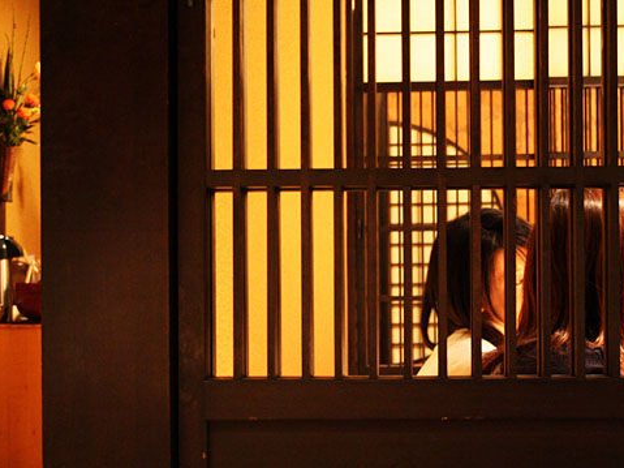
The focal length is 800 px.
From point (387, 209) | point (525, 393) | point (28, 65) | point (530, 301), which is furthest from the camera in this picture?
point (28, 65)

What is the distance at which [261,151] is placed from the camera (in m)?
2.29

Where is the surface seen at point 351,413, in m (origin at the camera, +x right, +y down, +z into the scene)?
(0.04, 0.17, 0.75)

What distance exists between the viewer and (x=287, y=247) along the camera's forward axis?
97.2 inches

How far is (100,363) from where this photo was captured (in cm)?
76

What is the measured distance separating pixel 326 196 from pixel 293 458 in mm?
1892

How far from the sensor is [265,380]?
76 cm

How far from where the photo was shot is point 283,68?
250cm

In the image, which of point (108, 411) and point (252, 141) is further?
point (252, 141)

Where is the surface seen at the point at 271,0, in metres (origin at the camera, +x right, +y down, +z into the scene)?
(-0.04, -0.23, 0.78)

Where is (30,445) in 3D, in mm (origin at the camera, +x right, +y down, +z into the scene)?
(-1031, 775, 3012)

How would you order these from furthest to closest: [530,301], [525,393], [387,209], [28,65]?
[28,65], [387,209], [530,301], [525,393]

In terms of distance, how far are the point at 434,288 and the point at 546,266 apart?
1.25ft

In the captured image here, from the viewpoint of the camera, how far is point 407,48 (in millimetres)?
750

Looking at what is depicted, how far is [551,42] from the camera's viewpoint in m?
2.72

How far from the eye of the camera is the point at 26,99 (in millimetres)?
3736

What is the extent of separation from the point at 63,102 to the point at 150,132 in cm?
9

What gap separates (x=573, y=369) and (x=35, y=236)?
3.91 meters

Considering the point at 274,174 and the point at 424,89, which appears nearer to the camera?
the point at 274,174

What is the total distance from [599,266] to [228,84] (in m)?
1.21

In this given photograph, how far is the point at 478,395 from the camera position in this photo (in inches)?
29.3

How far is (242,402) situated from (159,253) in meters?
0.16

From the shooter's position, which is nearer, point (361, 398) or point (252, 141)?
point (361, 398)
